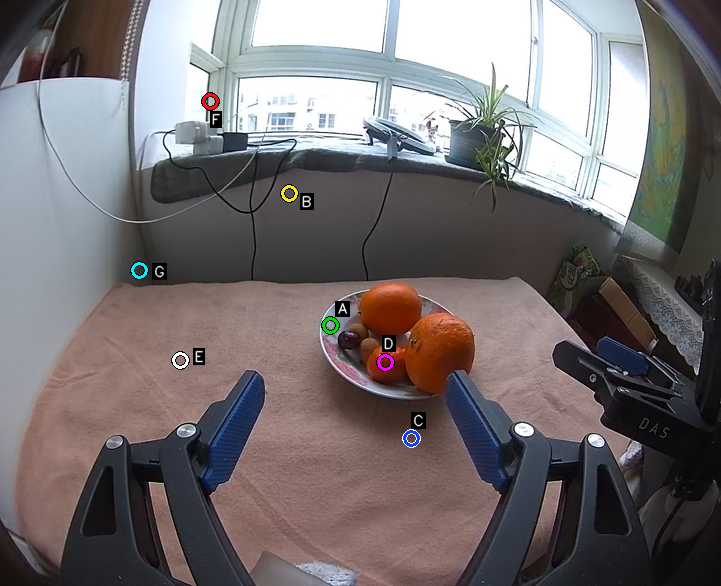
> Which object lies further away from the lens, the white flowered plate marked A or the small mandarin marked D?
the white flowered plate
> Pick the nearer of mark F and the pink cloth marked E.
the pink cloth marked E
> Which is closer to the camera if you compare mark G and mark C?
mark C
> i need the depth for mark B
48.1 cm
